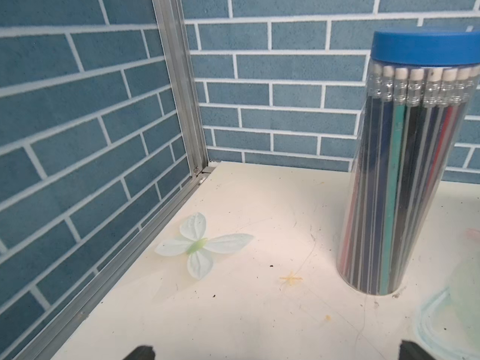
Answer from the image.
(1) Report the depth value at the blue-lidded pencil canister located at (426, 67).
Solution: I'd estimate 14.1 cm.
